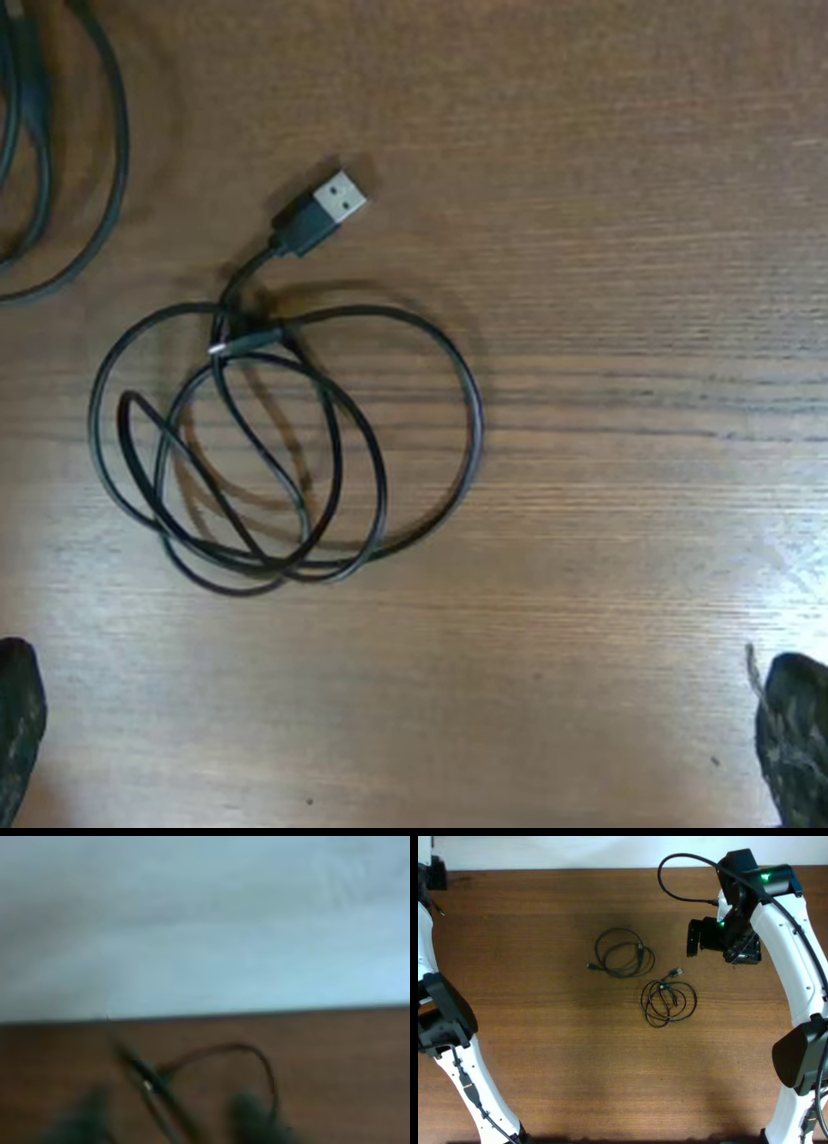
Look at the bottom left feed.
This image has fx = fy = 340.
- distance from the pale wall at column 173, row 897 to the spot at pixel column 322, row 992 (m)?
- Just about 0.15 meters.
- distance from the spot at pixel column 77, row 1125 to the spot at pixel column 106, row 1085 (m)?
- Just about 0.24 meters.
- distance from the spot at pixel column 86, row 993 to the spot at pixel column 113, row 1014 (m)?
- Just about 0.04 meters.
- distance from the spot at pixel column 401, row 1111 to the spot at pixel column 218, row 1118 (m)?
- Just about 0.13 meters.
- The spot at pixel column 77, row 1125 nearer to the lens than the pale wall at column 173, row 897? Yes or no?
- yes
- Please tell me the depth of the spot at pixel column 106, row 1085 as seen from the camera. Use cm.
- Roughly 29 centimeters.
